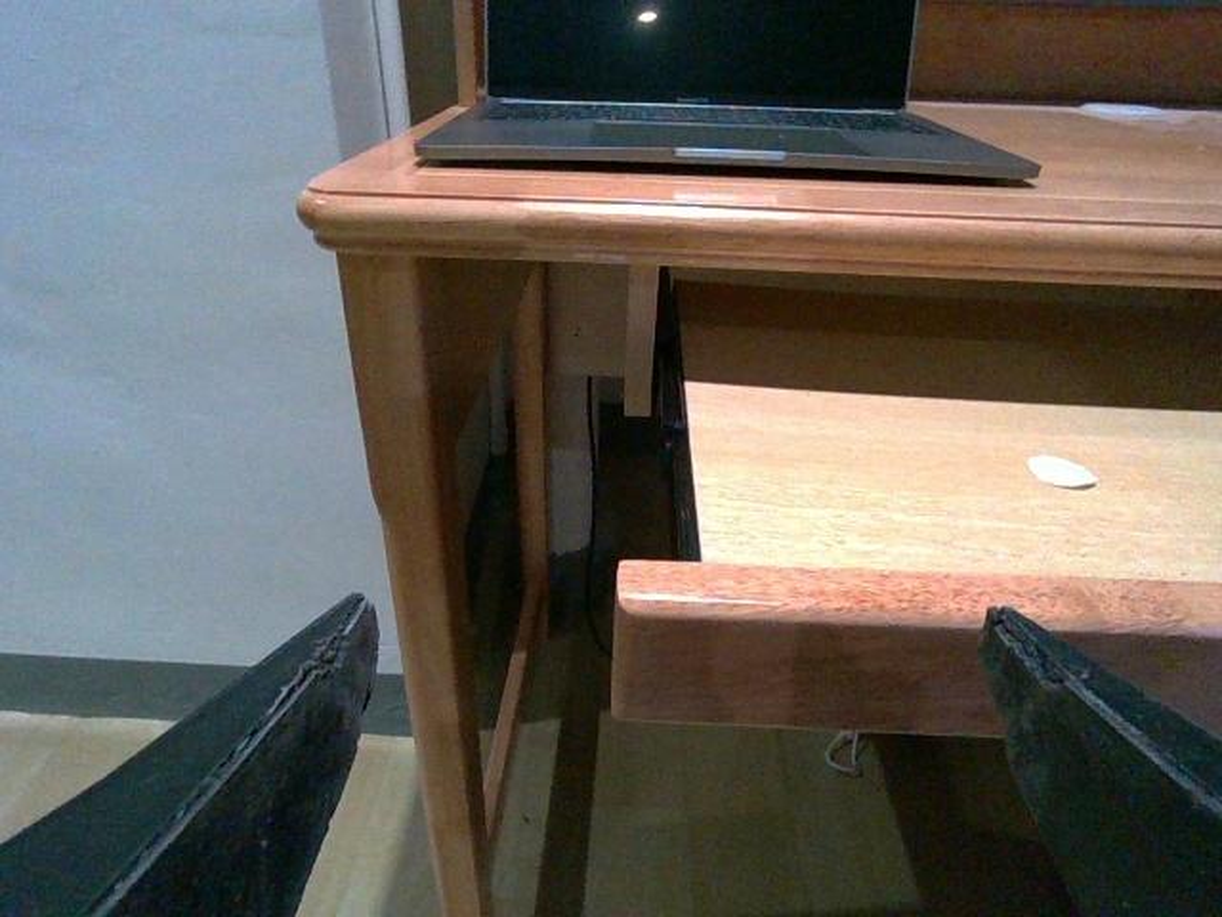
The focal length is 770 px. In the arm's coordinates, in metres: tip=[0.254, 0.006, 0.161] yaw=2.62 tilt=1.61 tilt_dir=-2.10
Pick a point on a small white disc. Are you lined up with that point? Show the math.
Small white disc: pixel (1064, 472)
Going straight down, the gripper lands: below the picture
Error right in the picture ≈ 0.170 m
Error up in the picture ≈ 0.177 m
Picture right, in the arm's axes = (cos(yaw), sin(yaw)) = (cos(2.62), sin(2.62)) = (-0.867, 0.498)
Picture up, in the arm's axes = (-sin(yaw), cos(yaw)) = (-0.498, -0.867)
Move = error right · picture right + error up · picture up = 0.170 · (-0.867, 0.498) + 0.177 · (-0.498, -0.867) = (-0.236, -0.069) m
Goal = tip + move = (0.254, 0.006) + (-0.236, -0.069) = (0.018, -0.063) m
Distance to move = √((-0.236)² + (-0.069)²) = 0.246 m
Lined up (within 0.02 m)? 0.246 ≥ 0.02, so no
